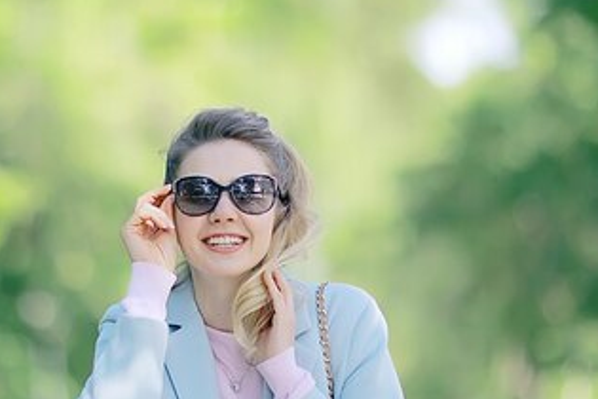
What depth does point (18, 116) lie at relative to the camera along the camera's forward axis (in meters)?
26.9

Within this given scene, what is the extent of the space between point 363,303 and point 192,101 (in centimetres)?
2103

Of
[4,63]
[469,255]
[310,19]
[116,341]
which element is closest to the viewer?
[116,341]

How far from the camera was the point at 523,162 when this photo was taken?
27.6 meters

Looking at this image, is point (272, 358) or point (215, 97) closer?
point (272, 358)

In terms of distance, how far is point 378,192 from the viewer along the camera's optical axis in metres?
33.6

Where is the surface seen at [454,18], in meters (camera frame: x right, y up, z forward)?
(2.00, 2.33, 29.47)

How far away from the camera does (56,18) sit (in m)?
22.5

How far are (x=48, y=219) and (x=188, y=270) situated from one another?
25.1 meters

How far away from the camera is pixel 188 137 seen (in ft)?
13.9

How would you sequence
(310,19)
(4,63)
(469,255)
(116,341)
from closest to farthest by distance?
1. (116,341)
2. (4,63)
3. (310,19)
4. (469,255)

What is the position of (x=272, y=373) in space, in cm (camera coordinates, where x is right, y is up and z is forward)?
(-5, -30, 397)

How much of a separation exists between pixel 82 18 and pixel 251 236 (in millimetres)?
18104

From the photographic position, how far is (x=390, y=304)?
3850cm

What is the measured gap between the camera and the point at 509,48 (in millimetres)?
27764

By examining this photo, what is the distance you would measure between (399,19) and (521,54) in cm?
243

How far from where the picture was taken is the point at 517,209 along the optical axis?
1137 inches

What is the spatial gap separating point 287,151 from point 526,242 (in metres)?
25.6

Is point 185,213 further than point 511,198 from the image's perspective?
No

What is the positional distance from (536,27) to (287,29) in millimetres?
7058

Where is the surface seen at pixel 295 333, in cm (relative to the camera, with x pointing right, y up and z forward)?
(-1, -24, 406)

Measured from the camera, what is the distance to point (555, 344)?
100 feet

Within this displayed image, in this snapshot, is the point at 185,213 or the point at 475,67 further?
the point at 475,67
